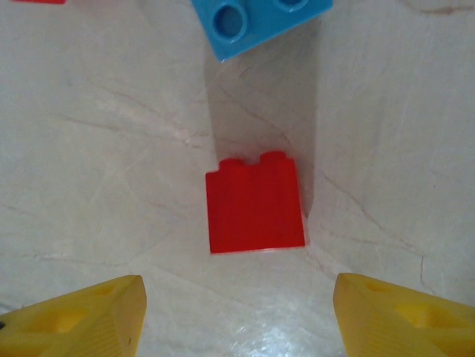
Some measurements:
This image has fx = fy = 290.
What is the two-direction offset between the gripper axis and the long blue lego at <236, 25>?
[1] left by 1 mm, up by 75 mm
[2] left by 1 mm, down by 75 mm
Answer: [1]
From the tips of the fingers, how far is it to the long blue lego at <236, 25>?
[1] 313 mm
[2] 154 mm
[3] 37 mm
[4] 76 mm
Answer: [4]
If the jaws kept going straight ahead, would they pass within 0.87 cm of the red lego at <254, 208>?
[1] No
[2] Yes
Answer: [1]
